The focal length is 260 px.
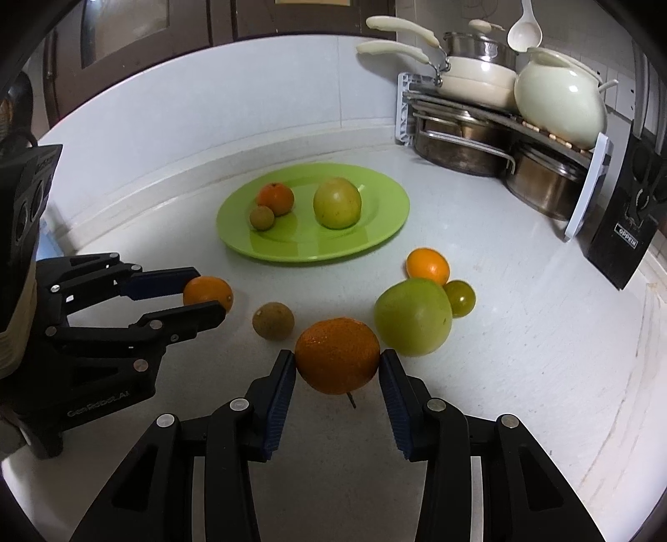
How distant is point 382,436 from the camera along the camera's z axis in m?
0.129

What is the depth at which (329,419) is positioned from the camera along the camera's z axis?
0.138m

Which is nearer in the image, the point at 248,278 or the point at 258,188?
the point at 248,278

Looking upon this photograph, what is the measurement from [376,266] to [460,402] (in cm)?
13.5

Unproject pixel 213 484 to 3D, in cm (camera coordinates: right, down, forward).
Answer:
(-3.0, 4.7, 4.2)

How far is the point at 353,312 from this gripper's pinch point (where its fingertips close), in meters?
0.067

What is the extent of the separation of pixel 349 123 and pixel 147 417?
0.550 m

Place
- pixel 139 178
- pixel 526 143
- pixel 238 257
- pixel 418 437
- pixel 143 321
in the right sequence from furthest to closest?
pixel 139 178 > pixel 526 143 > pixel 238 257 > pixel 143 321 > pixel 418 437

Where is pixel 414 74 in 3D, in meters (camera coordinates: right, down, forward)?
(0.155, -0.428, 0.368)

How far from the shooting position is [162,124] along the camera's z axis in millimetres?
283

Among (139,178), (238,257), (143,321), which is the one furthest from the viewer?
(139,178)

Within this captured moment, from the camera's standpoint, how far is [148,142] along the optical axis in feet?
0.948

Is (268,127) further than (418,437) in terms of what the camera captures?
Yes

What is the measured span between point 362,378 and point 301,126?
0.458m

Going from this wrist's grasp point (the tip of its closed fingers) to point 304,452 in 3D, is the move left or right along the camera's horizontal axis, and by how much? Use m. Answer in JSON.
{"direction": "left", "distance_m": 0.020}

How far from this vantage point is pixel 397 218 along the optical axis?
0.812ft

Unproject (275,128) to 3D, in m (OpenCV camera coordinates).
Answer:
(-0.113, -0.284, 0.390)

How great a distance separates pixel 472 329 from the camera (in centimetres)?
17.6

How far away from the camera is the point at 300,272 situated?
0.736 ft

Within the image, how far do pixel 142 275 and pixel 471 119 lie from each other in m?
0.462

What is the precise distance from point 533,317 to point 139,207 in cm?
57.4

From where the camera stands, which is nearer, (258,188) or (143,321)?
(143,321)

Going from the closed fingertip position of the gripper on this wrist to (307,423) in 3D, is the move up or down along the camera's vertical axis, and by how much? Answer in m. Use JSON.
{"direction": "down", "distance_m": 0.045}

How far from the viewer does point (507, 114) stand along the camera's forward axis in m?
0.272

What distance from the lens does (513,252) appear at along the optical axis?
239mm

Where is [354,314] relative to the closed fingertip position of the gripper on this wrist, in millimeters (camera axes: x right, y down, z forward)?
(11, -15, 62)

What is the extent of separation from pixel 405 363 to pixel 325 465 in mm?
83
